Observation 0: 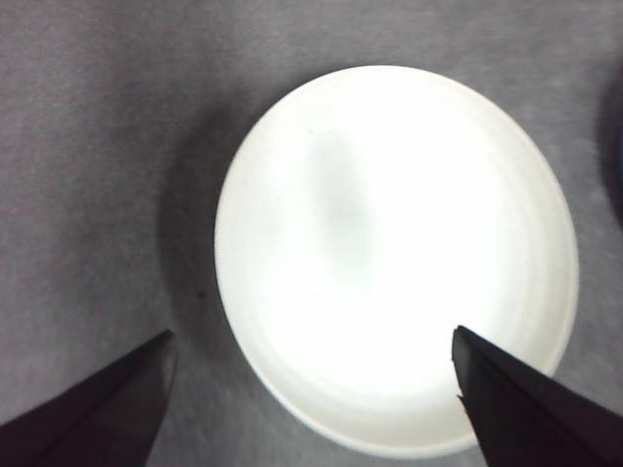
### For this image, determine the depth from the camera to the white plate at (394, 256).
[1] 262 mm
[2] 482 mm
1

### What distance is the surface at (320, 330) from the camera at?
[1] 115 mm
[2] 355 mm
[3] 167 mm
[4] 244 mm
4

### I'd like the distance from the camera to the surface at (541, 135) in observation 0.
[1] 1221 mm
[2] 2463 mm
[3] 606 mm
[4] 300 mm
4

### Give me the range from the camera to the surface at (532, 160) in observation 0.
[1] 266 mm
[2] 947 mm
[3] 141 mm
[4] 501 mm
1

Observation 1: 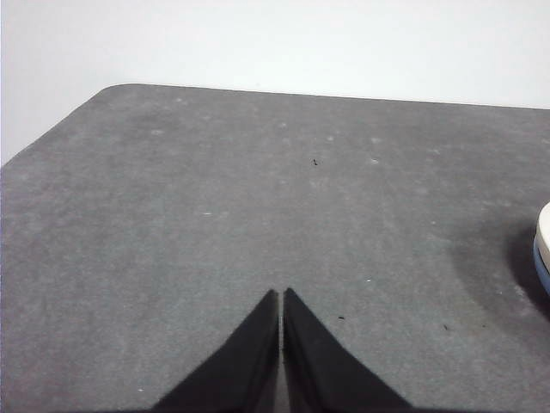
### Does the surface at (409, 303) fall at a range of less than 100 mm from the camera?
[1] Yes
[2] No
2

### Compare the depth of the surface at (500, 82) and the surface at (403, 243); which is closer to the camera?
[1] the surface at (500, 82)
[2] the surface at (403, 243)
2

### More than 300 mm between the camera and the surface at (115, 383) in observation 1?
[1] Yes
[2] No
2

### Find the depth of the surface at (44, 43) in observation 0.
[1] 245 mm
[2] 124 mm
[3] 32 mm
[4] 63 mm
1

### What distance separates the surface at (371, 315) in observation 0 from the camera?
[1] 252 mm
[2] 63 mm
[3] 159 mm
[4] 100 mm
1

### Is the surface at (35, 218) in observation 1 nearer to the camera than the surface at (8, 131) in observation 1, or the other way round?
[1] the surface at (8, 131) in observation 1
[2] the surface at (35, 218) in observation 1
2

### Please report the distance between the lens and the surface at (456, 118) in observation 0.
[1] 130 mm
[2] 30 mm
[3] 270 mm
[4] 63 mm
3

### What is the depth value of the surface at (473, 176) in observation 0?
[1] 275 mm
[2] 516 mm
1

